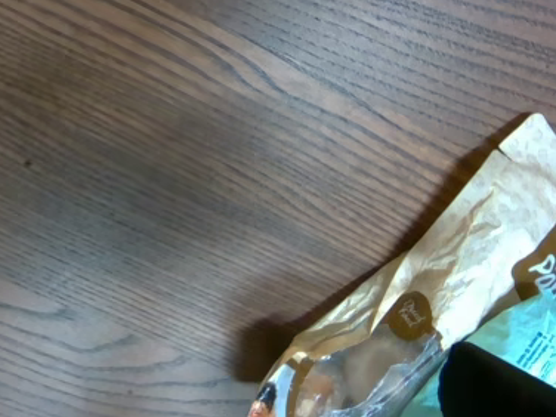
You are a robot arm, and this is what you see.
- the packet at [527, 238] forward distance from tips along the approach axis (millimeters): 122
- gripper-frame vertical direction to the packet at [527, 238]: down
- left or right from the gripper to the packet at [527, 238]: right
